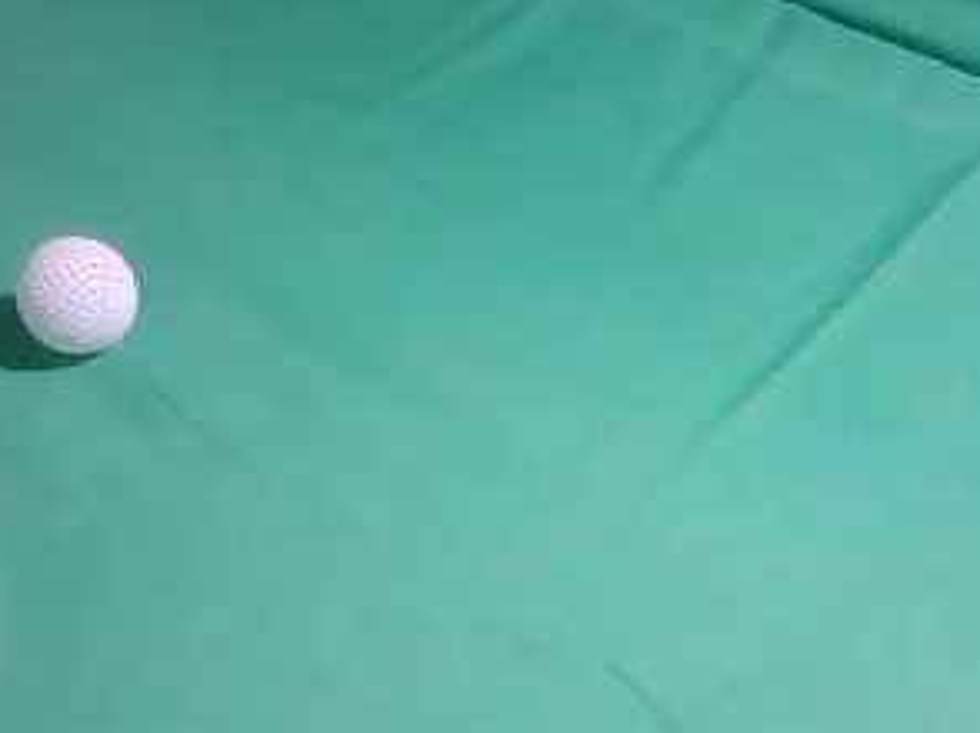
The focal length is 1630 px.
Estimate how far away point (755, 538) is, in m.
0.538
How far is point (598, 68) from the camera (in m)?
0.740
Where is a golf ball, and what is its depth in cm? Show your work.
Position in the image: (78, 294)
Endpoints: (18, 296), (138, 296)
Size in pixels = 138 - 18 = 120 px
Actual size ≈ 4.0 cm
Depth = focal length × actual size / size in pixels = 1630 × 4.0 / 120 = 54.3 cm
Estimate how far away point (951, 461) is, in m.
0.561
